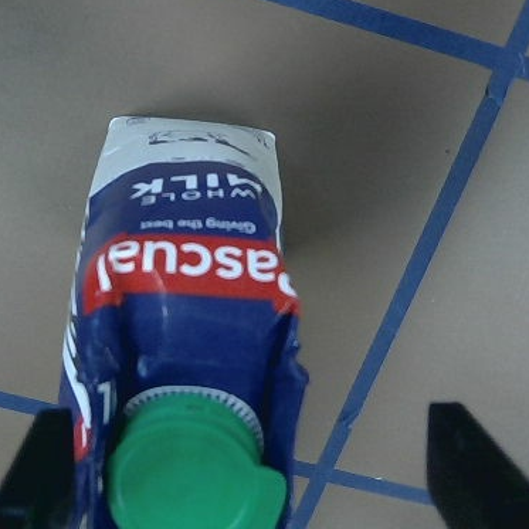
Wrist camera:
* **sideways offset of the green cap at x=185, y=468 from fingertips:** Left by 0.014 m.
